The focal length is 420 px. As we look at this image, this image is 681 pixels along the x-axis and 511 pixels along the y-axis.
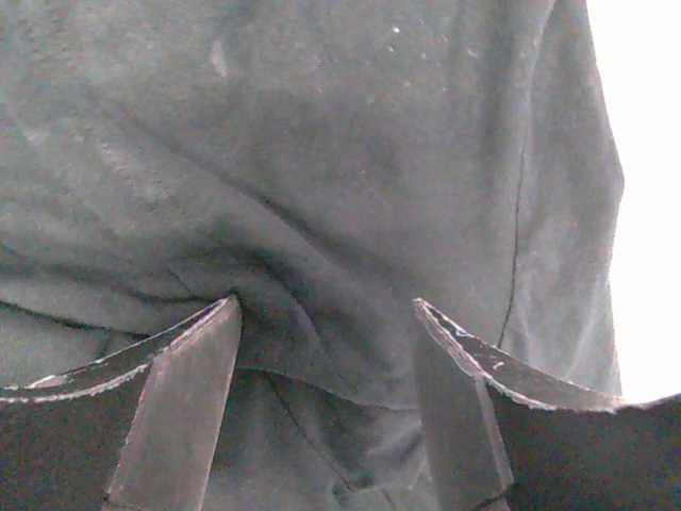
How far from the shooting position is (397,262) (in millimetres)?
162

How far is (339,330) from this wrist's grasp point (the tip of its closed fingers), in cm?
1.4

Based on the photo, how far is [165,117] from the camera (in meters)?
0.12

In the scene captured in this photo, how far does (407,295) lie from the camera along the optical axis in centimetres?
16.8

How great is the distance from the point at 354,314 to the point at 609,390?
18.0 cm

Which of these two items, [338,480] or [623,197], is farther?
[623,197]

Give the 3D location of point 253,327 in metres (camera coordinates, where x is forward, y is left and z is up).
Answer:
(0.150, 0.031, -0.025)

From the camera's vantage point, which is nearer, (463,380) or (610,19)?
(463,380)

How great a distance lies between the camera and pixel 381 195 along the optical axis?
154 millimetres

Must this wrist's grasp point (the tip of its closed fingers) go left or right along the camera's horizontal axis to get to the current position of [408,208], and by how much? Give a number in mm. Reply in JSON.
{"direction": "right", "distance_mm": 32}

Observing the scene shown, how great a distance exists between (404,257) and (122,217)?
0.10 metres

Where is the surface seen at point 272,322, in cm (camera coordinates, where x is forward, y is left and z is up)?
(15.1, 2.4, -2.3)

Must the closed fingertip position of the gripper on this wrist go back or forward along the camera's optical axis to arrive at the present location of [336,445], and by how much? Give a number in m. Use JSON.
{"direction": "forward", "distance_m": 0.020}

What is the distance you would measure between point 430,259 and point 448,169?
0.118 ft

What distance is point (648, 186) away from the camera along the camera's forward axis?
0.22 meters

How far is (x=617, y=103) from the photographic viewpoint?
206 mm

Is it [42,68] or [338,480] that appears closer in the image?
[42,68]

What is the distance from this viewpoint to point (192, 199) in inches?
5.03

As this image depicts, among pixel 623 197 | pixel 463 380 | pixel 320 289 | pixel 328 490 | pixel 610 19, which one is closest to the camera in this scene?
pixel 463 380

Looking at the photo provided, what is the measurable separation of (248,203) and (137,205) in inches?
1.31

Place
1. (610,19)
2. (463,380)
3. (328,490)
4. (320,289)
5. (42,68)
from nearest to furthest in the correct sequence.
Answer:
1. (463,380)
2. (42,68)
3. (320,289)
4. (328,490)
5. (610,19)

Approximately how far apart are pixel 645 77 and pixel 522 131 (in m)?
0.09

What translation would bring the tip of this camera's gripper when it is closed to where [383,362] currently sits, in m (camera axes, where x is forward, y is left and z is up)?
(0.016, -0.024, -0.024)

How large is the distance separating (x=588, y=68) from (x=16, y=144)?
0.721 ft

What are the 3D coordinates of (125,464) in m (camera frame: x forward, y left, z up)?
(0.072, 0.037, -0.036)

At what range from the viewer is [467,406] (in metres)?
0.08

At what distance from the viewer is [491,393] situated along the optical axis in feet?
0.23
